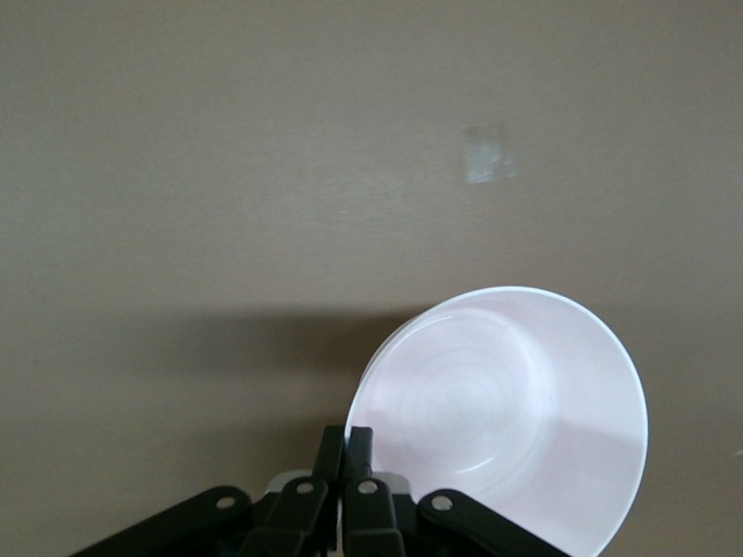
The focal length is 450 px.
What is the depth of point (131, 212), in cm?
22.3
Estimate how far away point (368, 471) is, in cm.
13.1
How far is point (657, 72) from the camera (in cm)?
22.9
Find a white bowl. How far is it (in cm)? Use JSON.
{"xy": [504, 397], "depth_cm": 21.0}
